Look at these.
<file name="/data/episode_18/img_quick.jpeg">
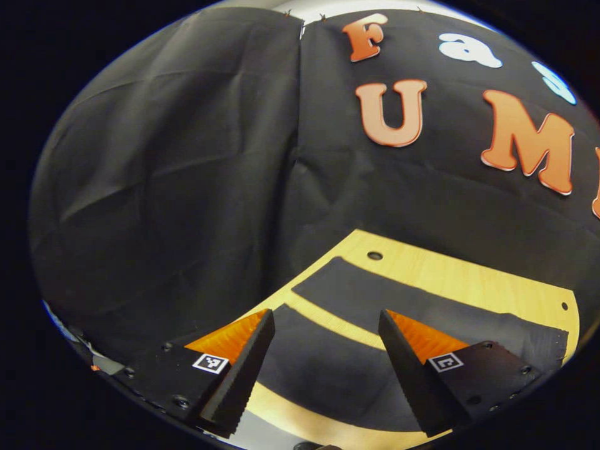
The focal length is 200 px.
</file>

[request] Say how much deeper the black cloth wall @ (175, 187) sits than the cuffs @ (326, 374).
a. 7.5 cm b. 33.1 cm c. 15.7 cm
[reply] b.
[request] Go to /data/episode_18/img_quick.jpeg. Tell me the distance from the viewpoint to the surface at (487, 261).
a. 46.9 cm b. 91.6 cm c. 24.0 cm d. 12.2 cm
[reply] a.
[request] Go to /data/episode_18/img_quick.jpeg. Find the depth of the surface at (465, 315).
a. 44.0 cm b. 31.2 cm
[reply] b.
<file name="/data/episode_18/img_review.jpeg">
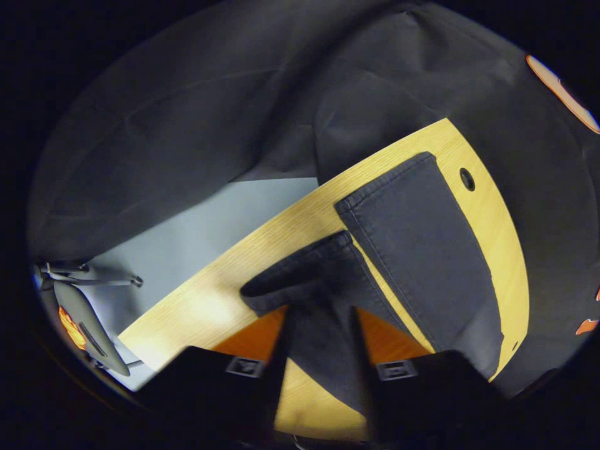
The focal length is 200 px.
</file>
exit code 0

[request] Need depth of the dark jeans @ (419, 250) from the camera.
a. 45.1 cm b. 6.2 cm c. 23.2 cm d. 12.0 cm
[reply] c.
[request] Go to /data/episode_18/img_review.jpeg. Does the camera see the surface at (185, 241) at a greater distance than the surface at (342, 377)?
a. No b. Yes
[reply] b.
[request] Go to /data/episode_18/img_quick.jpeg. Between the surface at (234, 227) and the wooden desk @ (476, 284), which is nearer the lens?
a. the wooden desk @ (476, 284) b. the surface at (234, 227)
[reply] a.
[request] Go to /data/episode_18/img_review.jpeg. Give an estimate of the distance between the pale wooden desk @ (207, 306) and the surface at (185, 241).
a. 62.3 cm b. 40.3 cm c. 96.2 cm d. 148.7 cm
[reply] c.
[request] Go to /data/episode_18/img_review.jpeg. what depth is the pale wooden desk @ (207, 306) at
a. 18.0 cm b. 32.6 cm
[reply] a.
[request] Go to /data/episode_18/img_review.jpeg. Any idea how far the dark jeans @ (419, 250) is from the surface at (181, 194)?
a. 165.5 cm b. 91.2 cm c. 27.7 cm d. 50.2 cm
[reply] b.
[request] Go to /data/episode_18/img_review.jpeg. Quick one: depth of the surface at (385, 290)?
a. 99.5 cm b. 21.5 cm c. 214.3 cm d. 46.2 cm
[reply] b.
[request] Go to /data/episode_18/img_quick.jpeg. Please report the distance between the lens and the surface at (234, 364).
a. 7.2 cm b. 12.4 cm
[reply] a.
